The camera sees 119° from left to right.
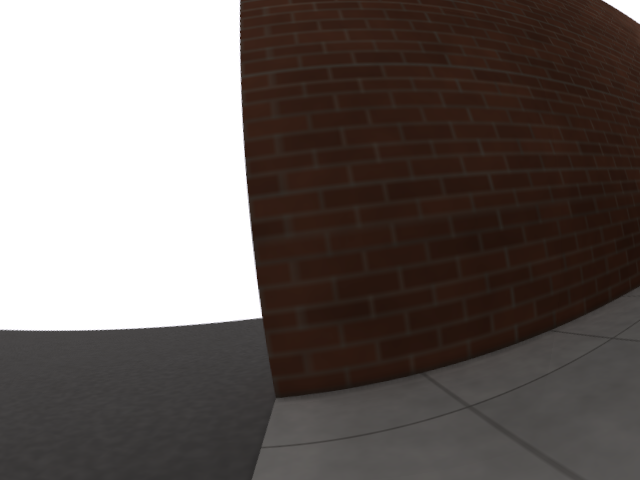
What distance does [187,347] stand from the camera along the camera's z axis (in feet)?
7.17

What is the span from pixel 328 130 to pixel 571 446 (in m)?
1.13

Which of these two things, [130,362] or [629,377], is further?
[130,362]

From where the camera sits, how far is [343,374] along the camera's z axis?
93.6 cm

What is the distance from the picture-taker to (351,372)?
0.94 meters

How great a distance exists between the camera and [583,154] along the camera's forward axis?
43.80 inches

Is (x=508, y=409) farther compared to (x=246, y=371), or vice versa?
(x=246, y=371)

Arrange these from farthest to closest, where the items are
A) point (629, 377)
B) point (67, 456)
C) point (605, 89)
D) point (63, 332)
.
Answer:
point (63, 332)
point (605, 89)
point (67, 456)
point (629, 377)

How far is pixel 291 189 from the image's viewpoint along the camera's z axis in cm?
102.1

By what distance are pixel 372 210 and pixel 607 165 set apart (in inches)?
56.07

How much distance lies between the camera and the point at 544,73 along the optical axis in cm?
117.9

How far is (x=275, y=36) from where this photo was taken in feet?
3.69

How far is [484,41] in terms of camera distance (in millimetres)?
1182

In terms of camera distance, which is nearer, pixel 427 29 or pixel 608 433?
pixel 608 433

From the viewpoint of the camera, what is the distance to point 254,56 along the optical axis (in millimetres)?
1104

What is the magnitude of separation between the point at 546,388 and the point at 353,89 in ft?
3.85

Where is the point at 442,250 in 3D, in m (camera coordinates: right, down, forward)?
(0.425, 0.036, 1.009)

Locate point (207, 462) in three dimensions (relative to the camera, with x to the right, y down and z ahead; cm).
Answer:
(-25.0, 49.5, 52.7)

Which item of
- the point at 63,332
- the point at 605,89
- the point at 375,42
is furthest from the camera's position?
the point at 63,332

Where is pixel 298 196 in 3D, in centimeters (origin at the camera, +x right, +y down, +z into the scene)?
(-7.2, -14.5, 101.8)

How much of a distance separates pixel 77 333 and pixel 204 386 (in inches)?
165.15

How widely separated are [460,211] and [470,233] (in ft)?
0.29

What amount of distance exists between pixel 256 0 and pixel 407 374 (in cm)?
175.0
